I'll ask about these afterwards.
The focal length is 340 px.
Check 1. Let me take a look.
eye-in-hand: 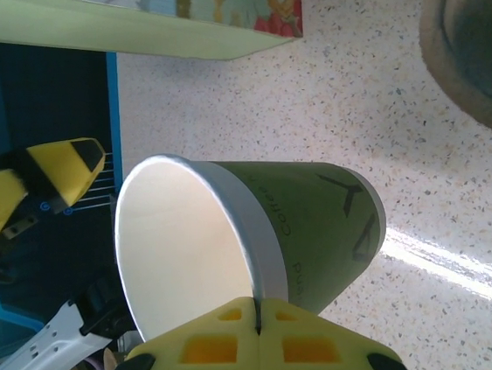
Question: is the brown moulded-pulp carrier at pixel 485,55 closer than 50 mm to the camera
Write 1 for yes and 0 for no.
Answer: 0

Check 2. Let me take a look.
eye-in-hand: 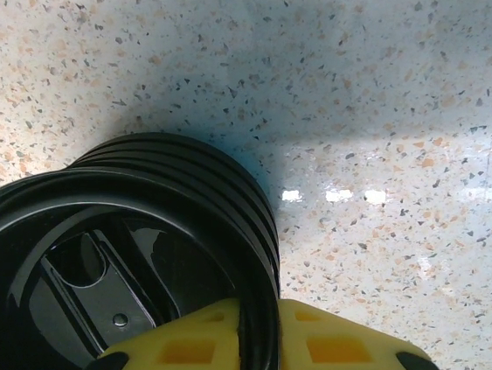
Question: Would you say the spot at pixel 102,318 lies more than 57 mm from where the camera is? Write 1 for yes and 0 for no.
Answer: 1

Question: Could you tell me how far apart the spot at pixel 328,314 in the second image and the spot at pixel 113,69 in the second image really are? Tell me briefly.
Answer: It comes to 111 mm.

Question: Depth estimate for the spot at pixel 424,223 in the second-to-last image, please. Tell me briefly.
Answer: The camera is 241 mm from the spot at pixel 424,223 in the second-to-last image.

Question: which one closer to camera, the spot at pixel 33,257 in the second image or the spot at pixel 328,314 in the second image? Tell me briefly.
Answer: The spot at pixel 328,314 in the second image is closer.

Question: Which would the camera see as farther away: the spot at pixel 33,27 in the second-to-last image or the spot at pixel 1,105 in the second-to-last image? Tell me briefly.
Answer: It's the spot at pixel 1,105 in the second-to-last image.

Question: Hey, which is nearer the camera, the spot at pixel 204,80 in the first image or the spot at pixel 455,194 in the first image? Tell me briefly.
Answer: Going with the spot at pixel 455,194 in the first image.

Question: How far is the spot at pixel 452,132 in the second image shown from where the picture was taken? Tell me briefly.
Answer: The depth is 123 mm.

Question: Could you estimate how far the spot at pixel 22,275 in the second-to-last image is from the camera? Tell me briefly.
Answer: Looks like 670 mm.

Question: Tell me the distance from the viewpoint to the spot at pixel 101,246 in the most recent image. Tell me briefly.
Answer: It's 106 mm away.

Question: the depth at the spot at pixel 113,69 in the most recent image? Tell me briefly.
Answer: Depth: 127 mm.

